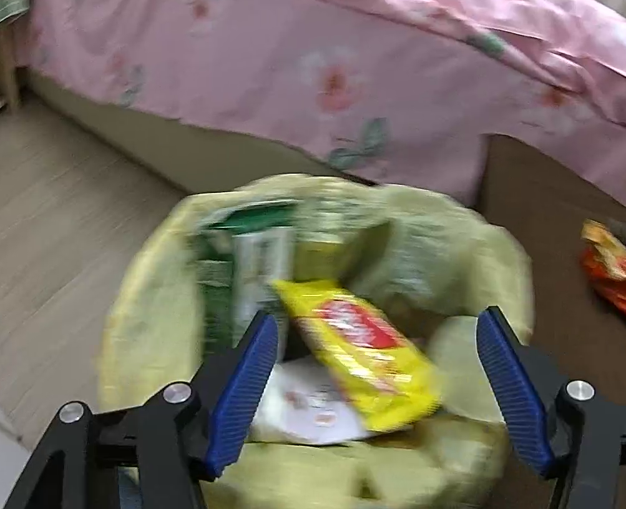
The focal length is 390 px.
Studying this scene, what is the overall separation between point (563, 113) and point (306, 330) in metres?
0.431

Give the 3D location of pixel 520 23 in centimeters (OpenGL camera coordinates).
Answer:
(25.6, 29.6, -37.3)

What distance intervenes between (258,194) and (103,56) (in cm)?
85.0

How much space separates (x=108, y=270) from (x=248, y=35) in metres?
0.577

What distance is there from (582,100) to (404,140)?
268 millimetres

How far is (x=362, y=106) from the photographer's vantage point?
540 mm

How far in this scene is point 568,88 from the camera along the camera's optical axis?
0.377 metres

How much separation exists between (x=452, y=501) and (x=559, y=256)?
0.679 feet

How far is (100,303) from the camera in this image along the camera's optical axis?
0.733 m

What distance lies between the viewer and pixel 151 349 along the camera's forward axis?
0.168 metres

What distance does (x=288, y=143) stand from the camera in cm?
65.4

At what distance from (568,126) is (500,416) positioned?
0.424 metres

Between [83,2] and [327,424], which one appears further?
[83,2]

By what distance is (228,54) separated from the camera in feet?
1.971

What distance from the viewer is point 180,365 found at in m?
0.172

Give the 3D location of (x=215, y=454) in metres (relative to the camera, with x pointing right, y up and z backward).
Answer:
(-0.021, -0.040, -0.069)

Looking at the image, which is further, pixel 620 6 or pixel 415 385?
pixel 620 6

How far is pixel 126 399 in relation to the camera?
15.3 centimetres

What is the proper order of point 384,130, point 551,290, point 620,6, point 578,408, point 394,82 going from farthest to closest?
point 620,6 > point 384,130 > point 394,82 > point 551,290 > point 578,408

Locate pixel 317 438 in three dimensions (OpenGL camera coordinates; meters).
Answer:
(0.000, -0.100, -0.192)

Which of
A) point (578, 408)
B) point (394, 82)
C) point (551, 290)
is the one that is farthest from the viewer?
point (394, 82)

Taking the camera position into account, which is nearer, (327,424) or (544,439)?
(544,439)

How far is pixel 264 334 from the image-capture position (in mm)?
109
